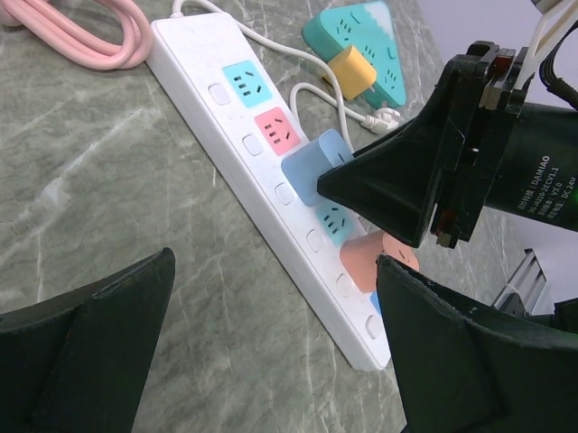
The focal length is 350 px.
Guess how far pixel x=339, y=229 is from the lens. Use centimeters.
28.4 cm.
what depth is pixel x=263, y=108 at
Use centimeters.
27.0 cm.
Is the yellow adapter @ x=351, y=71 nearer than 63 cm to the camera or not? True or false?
True.
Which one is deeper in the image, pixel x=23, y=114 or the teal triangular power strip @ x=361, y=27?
The teal triangular power strip @ x=361, y=27.
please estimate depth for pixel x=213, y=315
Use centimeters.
22.8 cm.
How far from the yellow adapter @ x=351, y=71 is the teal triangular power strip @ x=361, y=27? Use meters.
0.071 m.
